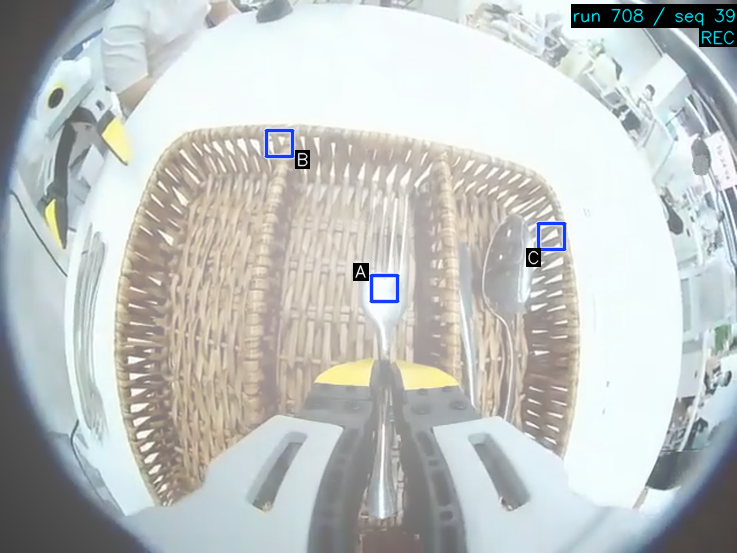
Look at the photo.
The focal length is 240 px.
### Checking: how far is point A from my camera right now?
13 centimetres.

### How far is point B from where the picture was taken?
12 centimetres.

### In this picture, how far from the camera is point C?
13 centimetres.

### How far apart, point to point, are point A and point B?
10 centimetres.

